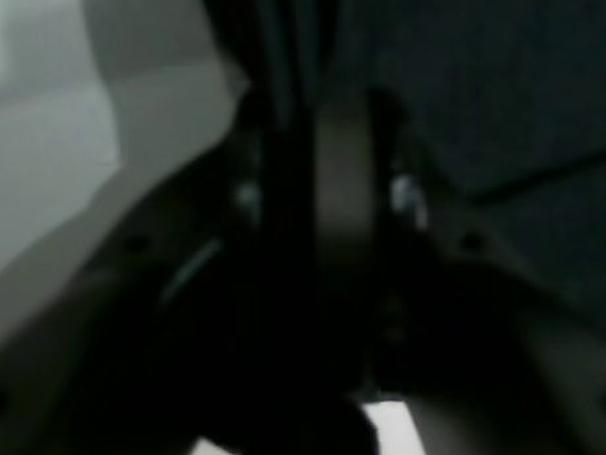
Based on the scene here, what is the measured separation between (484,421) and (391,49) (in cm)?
7.3

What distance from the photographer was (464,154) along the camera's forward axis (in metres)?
0.134

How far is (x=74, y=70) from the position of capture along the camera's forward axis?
0.128 meters

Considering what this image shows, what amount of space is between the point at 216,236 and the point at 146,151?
5.0cm

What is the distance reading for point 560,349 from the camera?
7.1cm

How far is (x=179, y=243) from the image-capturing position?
0.087m

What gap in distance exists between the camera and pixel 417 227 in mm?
90

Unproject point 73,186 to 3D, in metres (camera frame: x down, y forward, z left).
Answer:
(-0.008, 0.130, 0.041)

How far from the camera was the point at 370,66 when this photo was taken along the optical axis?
127mm

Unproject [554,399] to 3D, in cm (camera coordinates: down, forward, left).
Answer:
(1.5, 6.5, -2.2)

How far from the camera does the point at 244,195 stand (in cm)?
9.5

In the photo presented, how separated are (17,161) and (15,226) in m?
0.012

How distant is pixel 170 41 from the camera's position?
0.427 feet

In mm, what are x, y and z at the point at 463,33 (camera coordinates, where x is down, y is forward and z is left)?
(-36, 131, -30)

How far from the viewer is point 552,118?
137 mm
